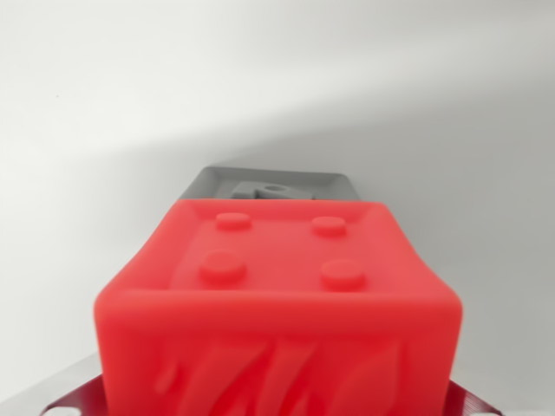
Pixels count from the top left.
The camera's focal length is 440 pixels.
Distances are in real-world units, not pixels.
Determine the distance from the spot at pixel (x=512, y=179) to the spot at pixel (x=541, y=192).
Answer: 13 millimetres
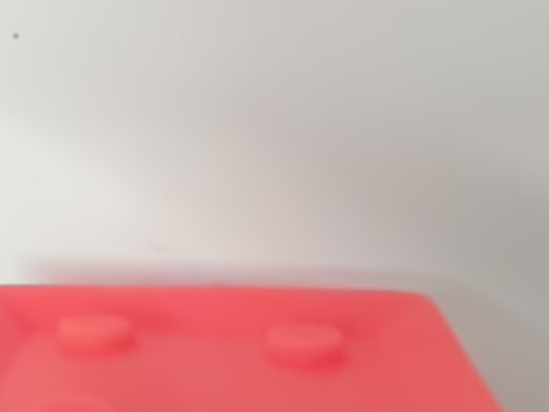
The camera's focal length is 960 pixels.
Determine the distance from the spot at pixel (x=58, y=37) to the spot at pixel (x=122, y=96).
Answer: 11 millimetres
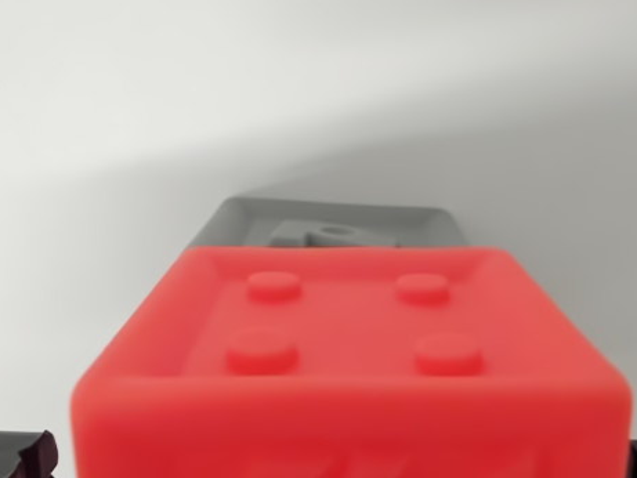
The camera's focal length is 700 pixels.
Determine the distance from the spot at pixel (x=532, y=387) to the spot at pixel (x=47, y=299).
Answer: 143 millimetres
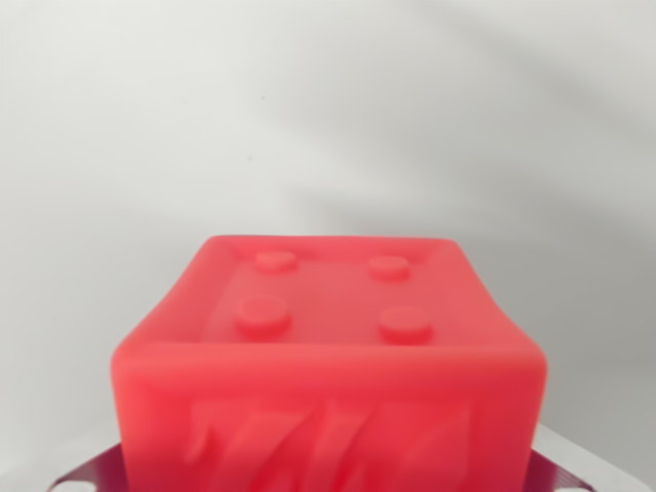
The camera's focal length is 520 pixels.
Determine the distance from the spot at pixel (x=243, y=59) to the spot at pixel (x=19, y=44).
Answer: 71 millimetres
